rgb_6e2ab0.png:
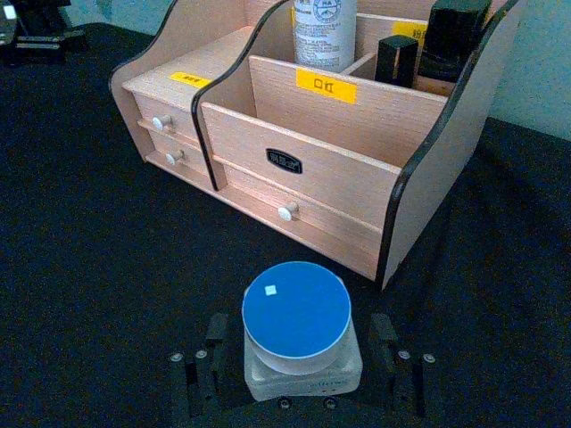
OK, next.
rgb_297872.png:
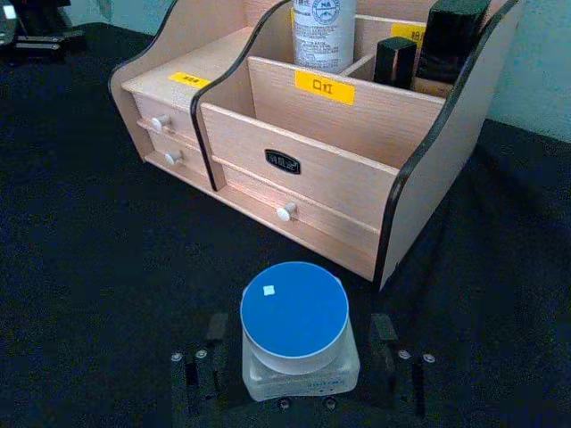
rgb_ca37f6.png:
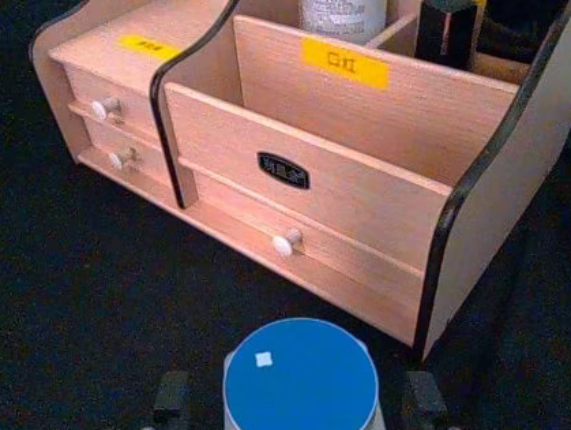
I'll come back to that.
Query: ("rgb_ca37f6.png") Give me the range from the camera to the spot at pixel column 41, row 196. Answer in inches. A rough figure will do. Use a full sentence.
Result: The spot at pixel column 41, row 196 appears at a camera distance of 14 inches.
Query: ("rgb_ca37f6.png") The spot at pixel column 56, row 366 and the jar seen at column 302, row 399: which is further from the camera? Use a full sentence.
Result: In terms of distance to the camera, between the spot at pixel column 56, row 366 and the jar seen at column 302, row 399 the larger belongs to the spot at pixel column 56, row 366.
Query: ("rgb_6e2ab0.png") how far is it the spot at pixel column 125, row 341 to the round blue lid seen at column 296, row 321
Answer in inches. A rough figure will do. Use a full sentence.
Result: Between the spot at pixel column 125, row 341 and the round blue lid seen at column 296, row 321, the distance is 5 inches.
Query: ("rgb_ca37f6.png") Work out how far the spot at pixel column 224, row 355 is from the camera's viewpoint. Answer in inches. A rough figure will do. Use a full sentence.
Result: The spot at pixel column 224, row 355 lies at roughly 10 inches from the camera.
